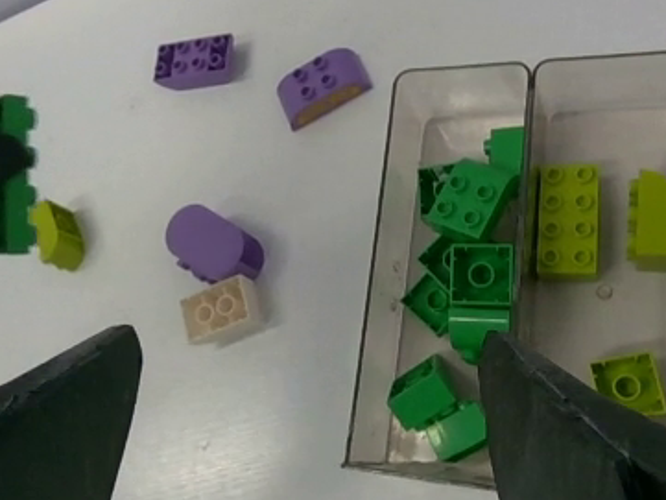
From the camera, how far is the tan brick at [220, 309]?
46.7 cm

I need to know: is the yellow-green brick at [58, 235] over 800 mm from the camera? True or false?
False

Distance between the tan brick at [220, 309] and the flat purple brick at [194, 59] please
19.2 cm

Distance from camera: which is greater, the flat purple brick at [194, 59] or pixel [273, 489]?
The flat purple brick at [194, 59]

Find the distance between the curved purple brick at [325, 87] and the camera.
48.6 cm

